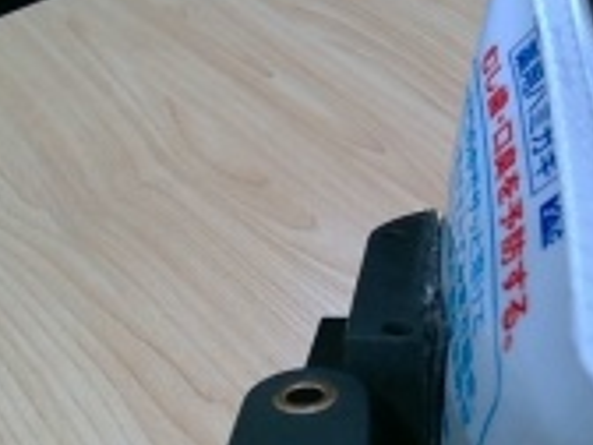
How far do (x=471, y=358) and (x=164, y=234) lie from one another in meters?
0.334

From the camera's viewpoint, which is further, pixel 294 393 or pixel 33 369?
pixel 33 369

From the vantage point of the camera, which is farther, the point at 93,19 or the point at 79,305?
the point at 93,19

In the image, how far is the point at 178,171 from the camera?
0.430m

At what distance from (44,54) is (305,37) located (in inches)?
6.33

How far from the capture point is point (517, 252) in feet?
0.237

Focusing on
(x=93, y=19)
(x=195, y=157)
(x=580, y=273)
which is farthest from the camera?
(x=93, y=19)

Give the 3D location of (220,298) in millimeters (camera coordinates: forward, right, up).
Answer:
(367, -33, -35)

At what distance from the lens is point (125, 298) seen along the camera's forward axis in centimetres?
37.4

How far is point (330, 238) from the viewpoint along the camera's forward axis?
1.256 feet

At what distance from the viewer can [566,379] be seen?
0.198 ft

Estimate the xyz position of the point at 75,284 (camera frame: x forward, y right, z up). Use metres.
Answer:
(0.384, -0.100, -0.029)

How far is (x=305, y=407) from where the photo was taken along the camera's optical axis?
0.074 metres

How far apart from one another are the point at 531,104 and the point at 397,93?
38.3cm

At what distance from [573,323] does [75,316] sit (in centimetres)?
33.4

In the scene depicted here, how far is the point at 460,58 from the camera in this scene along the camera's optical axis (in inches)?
18.54

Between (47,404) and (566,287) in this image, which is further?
(47,404)

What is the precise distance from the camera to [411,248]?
10.0 centimetres

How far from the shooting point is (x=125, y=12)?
54.4 centimetres

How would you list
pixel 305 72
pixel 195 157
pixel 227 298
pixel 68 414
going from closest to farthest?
1. pixel 68 414
2. pixel 227 298
3. pixel 195 157
4. pixel 305 72

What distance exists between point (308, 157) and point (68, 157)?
130mm

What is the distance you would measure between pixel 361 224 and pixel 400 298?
0.984 ft

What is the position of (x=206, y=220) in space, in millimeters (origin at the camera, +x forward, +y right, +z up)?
(402, -43, 1)
